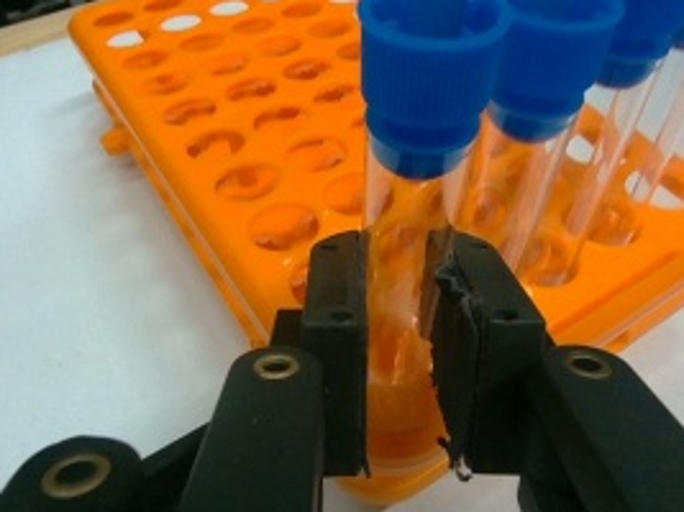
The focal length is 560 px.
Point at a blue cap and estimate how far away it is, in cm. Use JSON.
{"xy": [434, 19], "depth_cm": 5.9}
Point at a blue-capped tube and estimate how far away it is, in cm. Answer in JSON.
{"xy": [567, 11], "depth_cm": 7.3}
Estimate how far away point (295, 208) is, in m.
0.151
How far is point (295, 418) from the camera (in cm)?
6.1
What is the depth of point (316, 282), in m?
0.088
